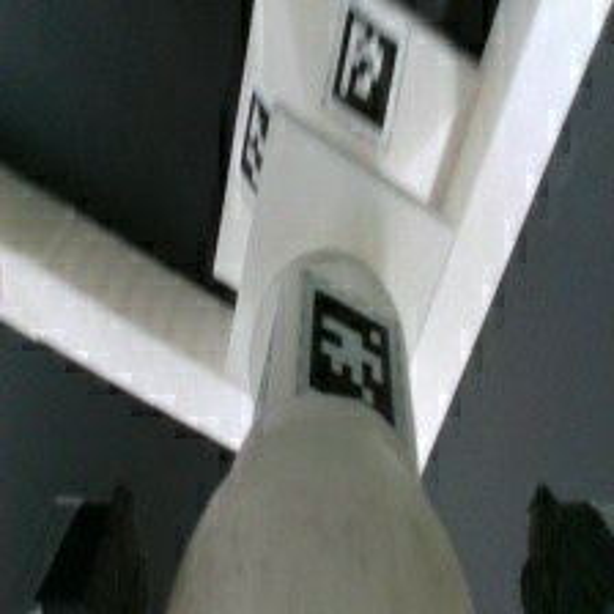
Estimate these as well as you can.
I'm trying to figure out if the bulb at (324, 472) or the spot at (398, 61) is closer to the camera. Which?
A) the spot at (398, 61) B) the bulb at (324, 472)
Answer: B
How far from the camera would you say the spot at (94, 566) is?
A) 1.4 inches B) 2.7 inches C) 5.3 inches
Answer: B
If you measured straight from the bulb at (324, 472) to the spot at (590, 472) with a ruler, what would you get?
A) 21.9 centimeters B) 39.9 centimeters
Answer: A
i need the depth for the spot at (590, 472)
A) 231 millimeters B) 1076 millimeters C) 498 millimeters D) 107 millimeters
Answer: A
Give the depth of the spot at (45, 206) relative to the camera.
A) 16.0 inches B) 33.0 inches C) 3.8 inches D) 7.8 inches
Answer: D
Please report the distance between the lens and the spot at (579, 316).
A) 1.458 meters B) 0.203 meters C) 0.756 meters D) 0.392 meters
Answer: B
